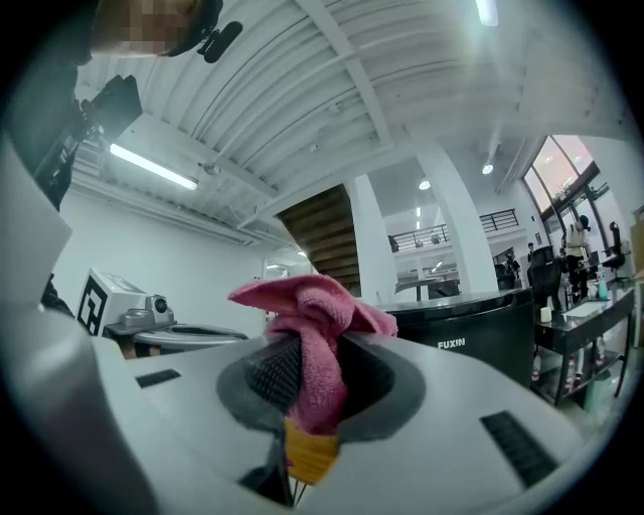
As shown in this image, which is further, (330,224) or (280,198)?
(330,224)

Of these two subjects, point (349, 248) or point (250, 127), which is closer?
point (250, 127)

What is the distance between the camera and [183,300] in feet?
6.748

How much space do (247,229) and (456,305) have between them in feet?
10.290

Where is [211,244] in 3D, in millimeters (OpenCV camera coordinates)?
(-2211, -202, 2688)

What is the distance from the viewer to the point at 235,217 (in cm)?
261.7

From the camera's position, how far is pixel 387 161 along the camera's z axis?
148.0 cm

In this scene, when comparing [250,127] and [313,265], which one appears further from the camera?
[313,265]

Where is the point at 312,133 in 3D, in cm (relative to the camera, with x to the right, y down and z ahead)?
(-9.3, -133.4, 140.0)

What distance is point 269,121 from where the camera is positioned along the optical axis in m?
1.209

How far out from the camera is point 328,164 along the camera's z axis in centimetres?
171.6

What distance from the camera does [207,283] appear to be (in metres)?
2.508

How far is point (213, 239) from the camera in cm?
274.4

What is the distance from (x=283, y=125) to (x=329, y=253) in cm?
226.8

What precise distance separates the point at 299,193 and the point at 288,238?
1.680 meters

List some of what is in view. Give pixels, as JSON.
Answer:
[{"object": "black box", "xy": [474, 331]}]

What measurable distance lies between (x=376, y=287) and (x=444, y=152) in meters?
1.502

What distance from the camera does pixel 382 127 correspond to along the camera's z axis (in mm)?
1149
